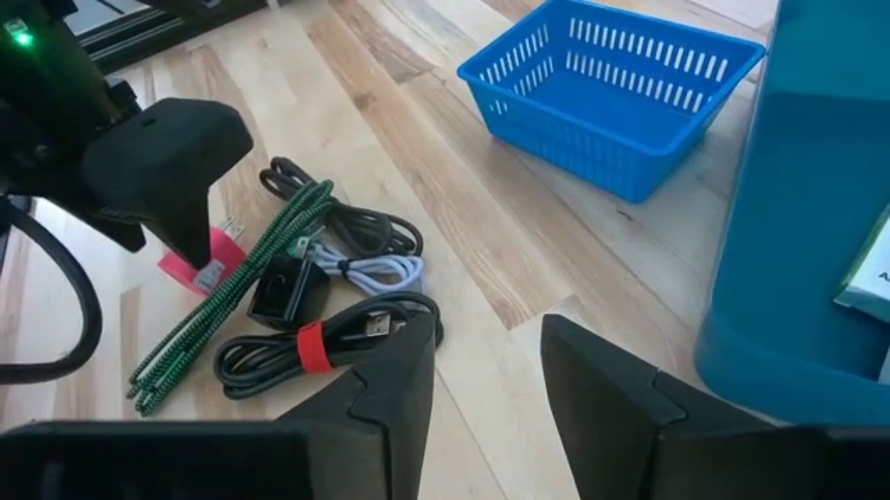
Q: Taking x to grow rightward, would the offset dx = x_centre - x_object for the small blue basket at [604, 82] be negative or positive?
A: negative
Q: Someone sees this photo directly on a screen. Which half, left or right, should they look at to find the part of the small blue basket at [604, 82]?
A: right
